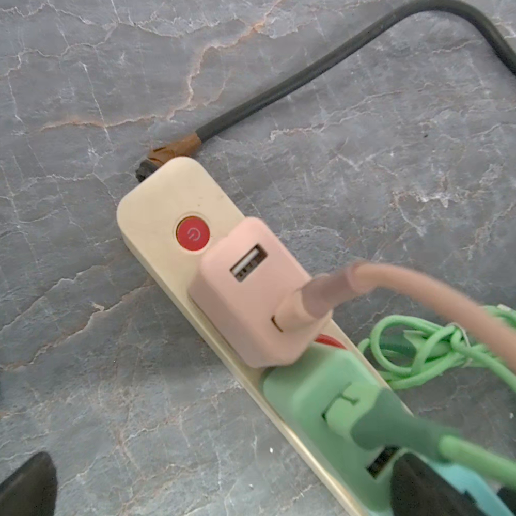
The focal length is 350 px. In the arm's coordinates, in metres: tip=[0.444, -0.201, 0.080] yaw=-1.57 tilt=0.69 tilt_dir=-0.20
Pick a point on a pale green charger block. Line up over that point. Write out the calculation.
Pale green charger block: pixel (311, 390)
Going straight down, the gripper lands at: (199, 414)
Offset right in the image ~ 0.024 m
Offset up in the image ~ 0.018 m
Image right, in the arm's axes = (cos(yaw), sin(yaw)) = (cos(-1.57), sin(-1.57)) = (0.001, -1.000)
Image up, in the arm's axes = (-sin(yaw), cos(yaw)) = (1.000, 0.001)
Move = offset right * image right + offset up * image up = 0.024 * (0.001, -1.000) + 0.018 * (1.000, 0.001) = (0.018, -0.024) m
Target = tip + move = (0.444, -0.201) + (0.018, -0.024) = (0.462, -0.225) m
Length of the move = sqrt(0.018**2 + (-0.024)**2) = 0.030 m
Lined up to begin with (within 0.02 m)? 0.030 >= 0.02, so no
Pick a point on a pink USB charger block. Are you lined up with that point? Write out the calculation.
Pink USB charger block: pixel (247, 297)
Going straight down, the gripper lands at: (199, 414)
Offset right in the image ~ 0.006 m
Offset up in the image ~ 0.042 m
Image right, in the arm's axes = (cos(yaw), sin(yaw)) = (cos(-1.57), sin(-1.57)) = (0.001, -1.000)
Image up, in the arm's axes = (-sin(yaw), cos(yaw)) = (1.000, 0.001)
Move = offset right * image right + offset up * image up = 0.006 * (0.001, -1.000) + 0.042 * (1.000, 0.001) = (0.042, -0.006) m
Target = tip + move = (0.444, -0.201) + (0.042, -0.006) = (0.486, -0.207) m
Length of the move = sqrt(0.042**2 + (-0.006)**2) = 0.042 m
Lined up (within 0.02 m)? 0.042 >= 0.02, so no
